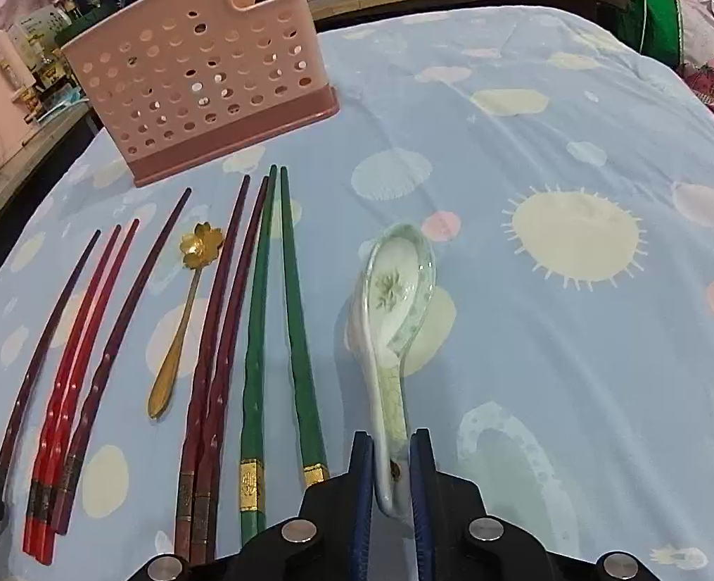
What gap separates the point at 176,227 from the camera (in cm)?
27.2

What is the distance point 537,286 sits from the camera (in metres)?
0.168

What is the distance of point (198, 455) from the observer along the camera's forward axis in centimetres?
15.3

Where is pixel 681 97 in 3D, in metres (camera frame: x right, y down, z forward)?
(0.252, -0.165, 0.253)

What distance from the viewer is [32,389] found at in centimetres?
21.3

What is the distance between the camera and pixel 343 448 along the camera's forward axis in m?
0.145

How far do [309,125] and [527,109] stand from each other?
15.8 cm

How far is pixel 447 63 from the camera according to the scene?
34.8cm

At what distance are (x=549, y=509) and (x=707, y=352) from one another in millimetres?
90

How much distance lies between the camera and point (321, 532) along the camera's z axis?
6.5 cm

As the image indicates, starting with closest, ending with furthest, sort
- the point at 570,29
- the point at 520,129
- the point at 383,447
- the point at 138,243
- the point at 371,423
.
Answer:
the point at 383,447 → the point at 371,423 → the point at 520,129 → the point at 138,243 → the point at 570,29

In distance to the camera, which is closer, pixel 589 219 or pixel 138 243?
pixel 589 219

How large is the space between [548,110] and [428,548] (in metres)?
0.281

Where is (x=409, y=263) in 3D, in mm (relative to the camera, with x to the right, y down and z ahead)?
(21, -11, 177)

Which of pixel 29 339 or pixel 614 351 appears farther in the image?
pixel 29 339

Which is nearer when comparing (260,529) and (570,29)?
(260,529)

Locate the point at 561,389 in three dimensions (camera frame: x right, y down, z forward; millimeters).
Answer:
(71, 34, 137)

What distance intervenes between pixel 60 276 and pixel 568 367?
34.6 cm

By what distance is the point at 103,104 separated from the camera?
0.278m

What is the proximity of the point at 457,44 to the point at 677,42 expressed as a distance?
2.041ft

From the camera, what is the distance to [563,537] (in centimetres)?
10.6

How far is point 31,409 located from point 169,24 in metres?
0.263

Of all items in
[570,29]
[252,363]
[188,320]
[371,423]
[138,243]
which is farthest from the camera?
[570,29]
